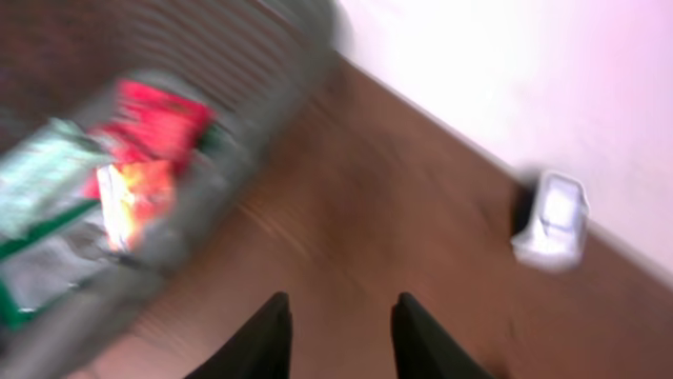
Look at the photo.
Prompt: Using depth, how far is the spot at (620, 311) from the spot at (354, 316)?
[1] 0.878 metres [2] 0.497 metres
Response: 2

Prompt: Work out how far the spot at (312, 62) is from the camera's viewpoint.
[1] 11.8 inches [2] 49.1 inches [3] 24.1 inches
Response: 3

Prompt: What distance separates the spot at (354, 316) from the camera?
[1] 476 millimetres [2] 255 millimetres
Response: 1

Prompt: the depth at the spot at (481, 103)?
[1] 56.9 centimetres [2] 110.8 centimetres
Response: 1

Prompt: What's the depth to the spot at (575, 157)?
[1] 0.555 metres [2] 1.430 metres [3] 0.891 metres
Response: 1

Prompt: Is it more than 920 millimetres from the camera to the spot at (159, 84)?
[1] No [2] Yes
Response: 1

